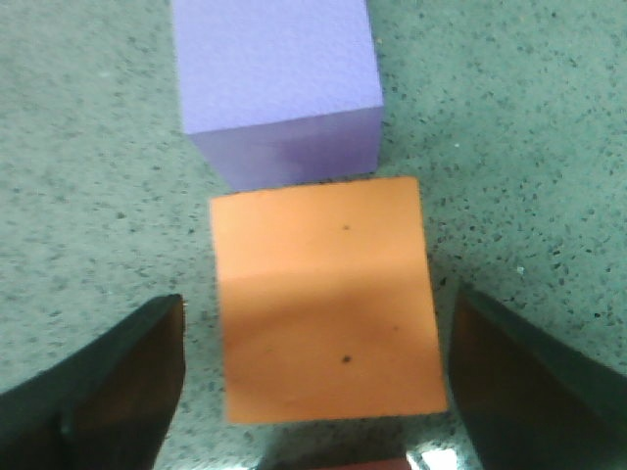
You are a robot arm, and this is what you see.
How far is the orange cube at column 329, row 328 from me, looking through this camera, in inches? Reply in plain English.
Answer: The camera is separated from the orange cube at column 329, row 328 by 5.0 in.
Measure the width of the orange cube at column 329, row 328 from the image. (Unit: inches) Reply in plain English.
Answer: The true width of the orange cube at column 329, row 328 is 2.2 in.
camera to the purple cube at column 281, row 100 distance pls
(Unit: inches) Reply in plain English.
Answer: From where the picture was taken, the purple cube at column 281, row 100 is about 5.6 in away.
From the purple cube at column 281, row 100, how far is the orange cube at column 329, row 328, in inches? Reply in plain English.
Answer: The direct distance between the purple cube at column 281, row 100 and the orange cube at column 329, row 328 works out to 2.6 in.
